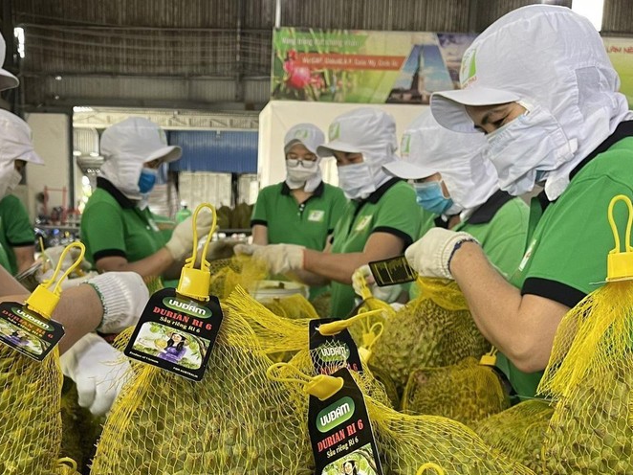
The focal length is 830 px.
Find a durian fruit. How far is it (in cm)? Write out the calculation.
Position in the image: (425, 335)
Opposite edges: (376, 377), (466, 303)
Size in pixels = √((466 - 376)² + (377 - 303)²) = 117 px
Actual size ≈ 17.8 cm
Depth = focal length × actual size / size in pixels = 830 × 17.8 / 117 = 126.3 cm
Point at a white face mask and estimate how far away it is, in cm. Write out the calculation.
Position in the image: (529, 149)
Opposite edges: (499, 176), (557, 123)
Size in pixels = √((557 - 499)² + (176 - 123)²) = 79 px
Actual size ≈ 11.9 cm
Depth = focal length × actual size / size in pixels = 830 × 11.9 / 79 = 125.0 cm
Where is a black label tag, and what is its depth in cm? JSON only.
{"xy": [345, 454], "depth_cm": 69.5}
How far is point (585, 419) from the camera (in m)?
0.741
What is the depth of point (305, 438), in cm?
73.2
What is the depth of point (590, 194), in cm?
109.1
